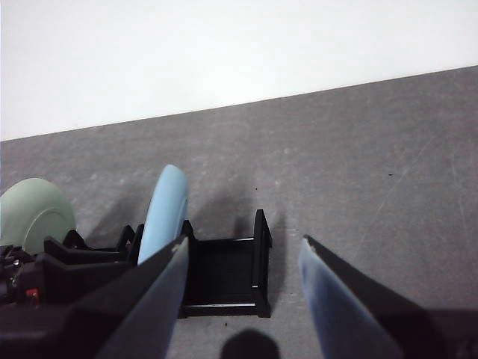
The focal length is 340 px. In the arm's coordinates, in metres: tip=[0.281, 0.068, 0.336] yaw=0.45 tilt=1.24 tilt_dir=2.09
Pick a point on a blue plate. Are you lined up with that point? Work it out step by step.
Blue plate: pixel (166, 210)
Spot straight below the gripper: below the picture
Gap right in the picture ≈ -0.113 m
Gap up in the picture ≈ 0.169 m
Picture right, in the arm's axes = (cos(yaw), sin(yaw)) = (cos(0.45), sin(0.45)) = (0.900, 0.435)
Picture up, in the arm's axes = (-sin(yaw), cos(yaw)) = (-0.435, 0.900)
Move = gap right × picture right + gap up × picture up = -0.113 × (0.900, 0.435) + 0.169 × (-0.435, 0.900) = (-0.175, 0.103) m
New position = tip + move = (0.281, 0.068) + (-0.175, 0.103) = (0.106, 0.171) m
Distance to move = √((-0.175)² + 0.103²) = 0.203 m
Lined up (within 0.02 m)? 0.203 ≥ 0.02, so no
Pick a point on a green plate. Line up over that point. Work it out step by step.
Green plate: pixel (33, 213)
Spot straight below the gripper: below the picture
Gap right in the picture ≈ -0.311 m
Gap up in the picture ≈ 0.221 m
Picture right, in the arm's axes = (cos(yaw), sin(yaw)) = (cos(0.45), sin(0.45)) = (0.900, 0.435)
Picture up, in the arm's axes = (-sin(yaw), cos(yaw)) = (-0.435, 0.900)
Move = gap right × picture right + gap up × picture up = -0.311 × (0.900, 0.435) + 0.221 × (-0.435, 0.900) = (-0.376, 0.064) m
New position = tip + move = (0.281, 0.068) + (-0.376, 0.064) = (-0.095, 0.132) m
Distance to move = √((-0.376)² + 0.064²) = 0.381 m
Already lined up (within 0.02 m)? 0.381 ≥ 0.02, so no
